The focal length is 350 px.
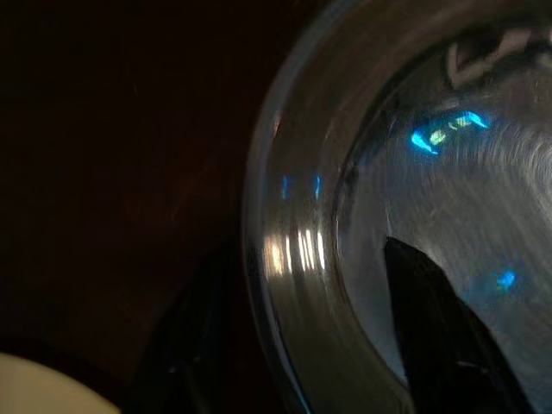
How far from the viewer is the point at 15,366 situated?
0.111 metres

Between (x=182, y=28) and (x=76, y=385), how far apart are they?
12.6cm

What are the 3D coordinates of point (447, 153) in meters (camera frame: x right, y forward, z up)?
(0.056, 0.118, 0.018)

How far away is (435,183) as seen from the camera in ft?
0.388

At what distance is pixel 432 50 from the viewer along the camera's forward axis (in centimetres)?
11.5

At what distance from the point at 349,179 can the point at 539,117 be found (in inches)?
2.67

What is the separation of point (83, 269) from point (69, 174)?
0.034 m

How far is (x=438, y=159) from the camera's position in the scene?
0.389 ft

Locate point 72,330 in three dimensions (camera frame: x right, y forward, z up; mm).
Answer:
(-69, 117, -41)

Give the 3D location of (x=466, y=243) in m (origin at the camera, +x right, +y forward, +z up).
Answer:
(0.062, 0.117, -0.012)

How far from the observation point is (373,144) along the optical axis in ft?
0.386

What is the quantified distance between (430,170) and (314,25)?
61 millimetres

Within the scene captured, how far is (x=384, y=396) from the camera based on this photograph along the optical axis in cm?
10.5

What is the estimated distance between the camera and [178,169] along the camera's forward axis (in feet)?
0.406

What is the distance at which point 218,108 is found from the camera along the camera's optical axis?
125 mm

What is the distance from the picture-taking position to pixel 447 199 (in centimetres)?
11.8

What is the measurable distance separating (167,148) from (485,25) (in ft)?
0.375

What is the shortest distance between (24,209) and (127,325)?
54 millimetres
